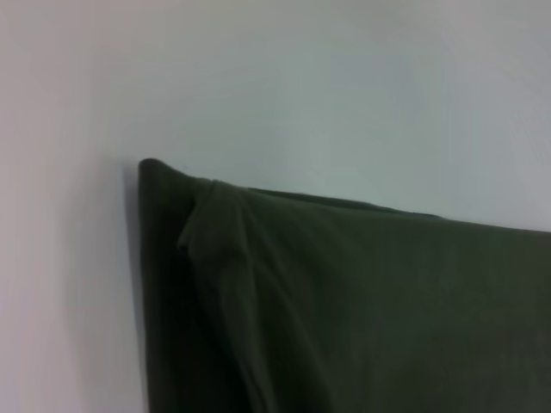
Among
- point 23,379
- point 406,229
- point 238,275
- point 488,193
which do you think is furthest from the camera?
point 488,193

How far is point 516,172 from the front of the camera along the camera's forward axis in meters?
0.45

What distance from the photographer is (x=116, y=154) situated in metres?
0.22

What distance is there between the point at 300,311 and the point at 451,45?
36.6 cm

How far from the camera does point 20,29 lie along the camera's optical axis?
218 mm

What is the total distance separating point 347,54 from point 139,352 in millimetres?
261

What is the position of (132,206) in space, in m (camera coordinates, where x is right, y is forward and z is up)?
(-0.055, 0.211, 0.001)

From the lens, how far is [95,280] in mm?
188

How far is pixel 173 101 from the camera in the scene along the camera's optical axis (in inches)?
9.82

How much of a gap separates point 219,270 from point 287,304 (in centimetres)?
3.5

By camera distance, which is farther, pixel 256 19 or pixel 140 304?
pixel 256 19

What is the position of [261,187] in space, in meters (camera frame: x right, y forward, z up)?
(-0.004, 0.258, 0.011)

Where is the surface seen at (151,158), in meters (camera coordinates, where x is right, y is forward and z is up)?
(-0.050, 0.222, 0.022)

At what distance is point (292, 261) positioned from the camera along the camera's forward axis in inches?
9.25

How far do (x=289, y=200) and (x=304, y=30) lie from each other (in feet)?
0.46

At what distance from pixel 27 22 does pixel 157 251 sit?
11.2cm

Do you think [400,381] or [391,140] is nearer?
[400,381]

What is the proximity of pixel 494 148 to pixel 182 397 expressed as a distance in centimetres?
35.6

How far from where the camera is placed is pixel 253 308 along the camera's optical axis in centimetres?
20.8

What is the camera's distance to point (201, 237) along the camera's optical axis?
0.703 feet

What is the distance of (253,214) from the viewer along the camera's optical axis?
243 millimetres

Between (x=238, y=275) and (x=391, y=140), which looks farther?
(x=391, y=140)

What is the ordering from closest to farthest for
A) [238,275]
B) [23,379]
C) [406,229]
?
[23,379], [238,275], [406,229]
